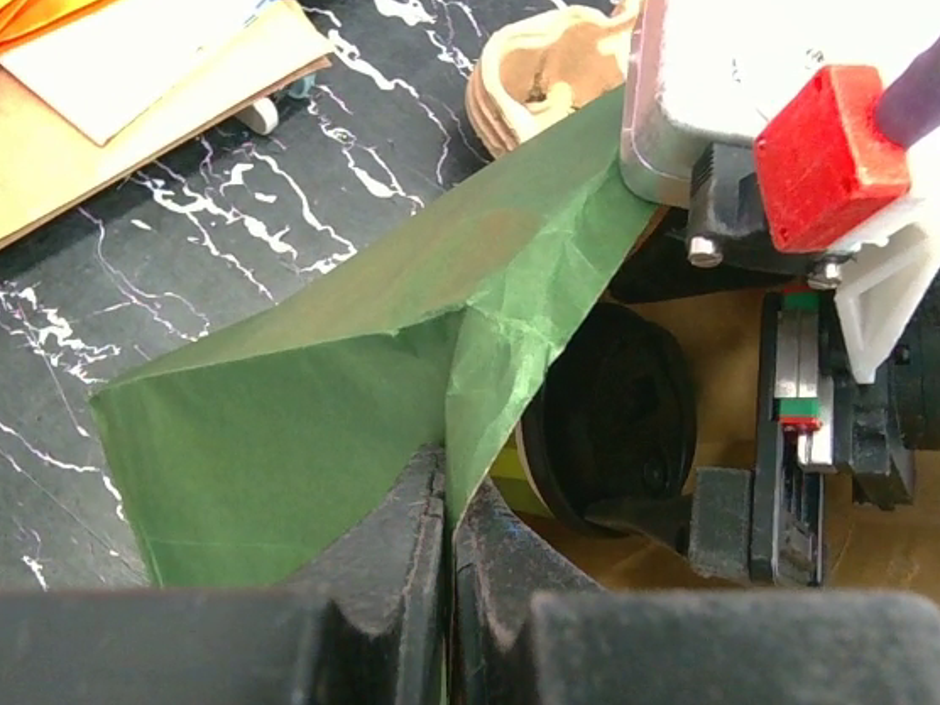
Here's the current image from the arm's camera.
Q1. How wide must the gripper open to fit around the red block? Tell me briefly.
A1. Looks like 0.7in.

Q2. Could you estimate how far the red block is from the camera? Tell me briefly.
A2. 3.6in.

